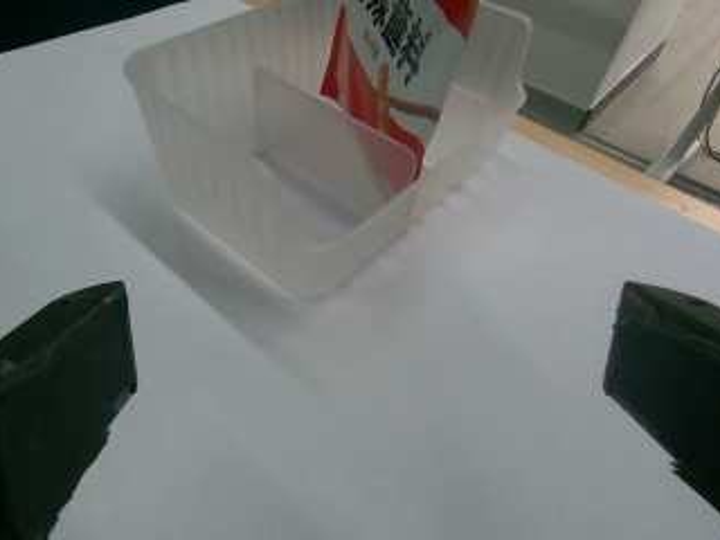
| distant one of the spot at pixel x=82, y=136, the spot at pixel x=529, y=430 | spot at pixel x=82, y=136 |
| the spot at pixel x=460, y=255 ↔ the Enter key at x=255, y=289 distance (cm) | not in the image |
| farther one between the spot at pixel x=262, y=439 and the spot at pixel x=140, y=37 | spot at pixel x=140, y=37 |
